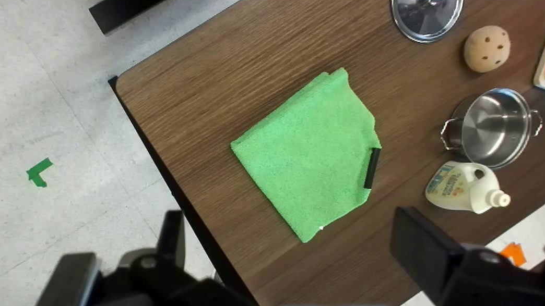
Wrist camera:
(1) If the image were mistakenly rotated 180 degrees, which side of centre would the black strip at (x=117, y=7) land on, left or right?
Solution: Right.
(2) Facing the lens head-on, would the black strip be off to your left or right?
Solution: Right.
